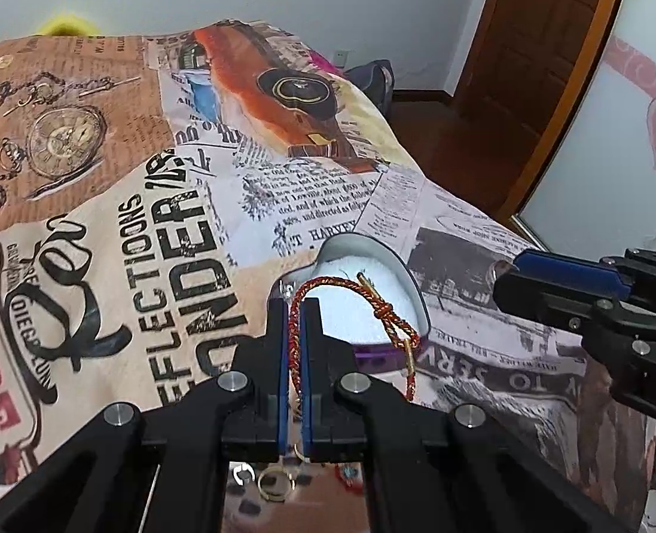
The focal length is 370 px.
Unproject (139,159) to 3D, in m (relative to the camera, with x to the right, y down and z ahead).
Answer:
(-0.226, -0.124, 0.385)

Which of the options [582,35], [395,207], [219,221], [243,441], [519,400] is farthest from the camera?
[582,35]

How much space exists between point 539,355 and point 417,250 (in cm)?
13.4

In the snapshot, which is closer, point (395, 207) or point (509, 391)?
point (509, 391)

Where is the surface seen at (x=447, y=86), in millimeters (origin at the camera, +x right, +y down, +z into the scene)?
(771, -1091, 2006)

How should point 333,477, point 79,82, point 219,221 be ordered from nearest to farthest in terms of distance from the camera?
point 333,477, point 219,221, point 79,82

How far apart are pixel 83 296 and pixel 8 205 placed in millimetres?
272

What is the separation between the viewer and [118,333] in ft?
0.66

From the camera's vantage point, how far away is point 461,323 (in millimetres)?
254

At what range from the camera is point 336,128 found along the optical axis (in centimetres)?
60.9

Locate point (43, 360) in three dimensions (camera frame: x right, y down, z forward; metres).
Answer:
(-0.189, 0.073, 0.190)

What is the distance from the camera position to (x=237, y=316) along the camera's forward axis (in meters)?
0.23

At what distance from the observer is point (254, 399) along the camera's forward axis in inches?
3.14

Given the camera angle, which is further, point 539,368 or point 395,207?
point 395,207

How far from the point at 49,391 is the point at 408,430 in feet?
0.71

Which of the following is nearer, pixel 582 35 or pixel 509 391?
pixel 509 391

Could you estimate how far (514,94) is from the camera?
5.272ft

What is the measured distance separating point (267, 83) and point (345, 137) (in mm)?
178

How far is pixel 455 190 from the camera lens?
1.51m

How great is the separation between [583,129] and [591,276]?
1.13 meters

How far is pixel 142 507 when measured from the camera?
0.06 metres

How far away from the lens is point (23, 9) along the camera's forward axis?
2.186 feet

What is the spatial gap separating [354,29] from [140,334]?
5.559 feet
